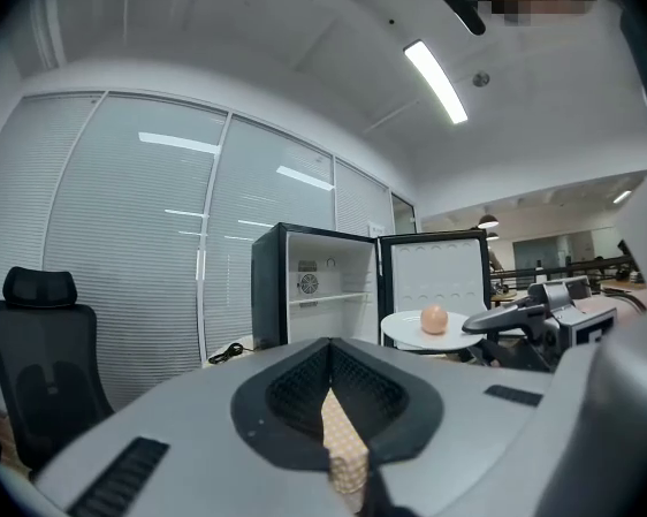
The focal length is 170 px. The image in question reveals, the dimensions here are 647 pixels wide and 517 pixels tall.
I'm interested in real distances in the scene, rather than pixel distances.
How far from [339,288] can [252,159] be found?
115.7cm

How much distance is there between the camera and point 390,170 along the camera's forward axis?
2471 millimetres

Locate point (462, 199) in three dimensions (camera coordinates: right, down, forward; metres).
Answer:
(2.284, -0.959, 2.343)

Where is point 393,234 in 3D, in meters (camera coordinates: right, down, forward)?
(0.957, -0.331, 2.286)

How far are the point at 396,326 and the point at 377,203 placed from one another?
2129 mm

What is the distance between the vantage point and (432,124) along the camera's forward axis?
222.0 centimetres

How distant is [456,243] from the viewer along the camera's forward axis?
1.806ft

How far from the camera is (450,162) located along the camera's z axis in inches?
95.40

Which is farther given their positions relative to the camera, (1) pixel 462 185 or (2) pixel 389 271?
(1) pixel 462 185

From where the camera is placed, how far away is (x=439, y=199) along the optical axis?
2.649 meters

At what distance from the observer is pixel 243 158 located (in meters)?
1.134

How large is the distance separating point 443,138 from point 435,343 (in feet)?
12.591

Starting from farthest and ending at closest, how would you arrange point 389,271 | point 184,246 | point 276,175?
1. point 276,175
2. point 184,246
3. point 389,271

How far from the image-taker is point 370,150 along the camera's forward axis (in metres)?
2.183

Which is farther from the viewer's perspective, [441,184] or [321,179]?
[441,184]

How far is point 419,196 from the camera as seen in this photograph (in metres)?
2.935

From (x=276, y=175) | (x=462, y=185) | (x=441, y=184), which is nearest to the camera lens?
(x=276, y=175)

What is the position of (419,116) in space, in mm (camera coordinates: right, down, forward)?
(1553, -2279, 2122)

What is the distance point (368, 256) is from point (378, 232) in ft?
4.911

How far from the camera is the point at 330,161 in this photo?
1705 mm

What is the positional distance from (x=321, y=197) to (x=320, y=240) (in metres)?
1.134

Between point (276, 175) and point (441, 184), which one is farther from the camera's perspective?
point (441, 184)

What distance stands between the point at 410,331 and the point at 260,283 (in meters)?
0.487
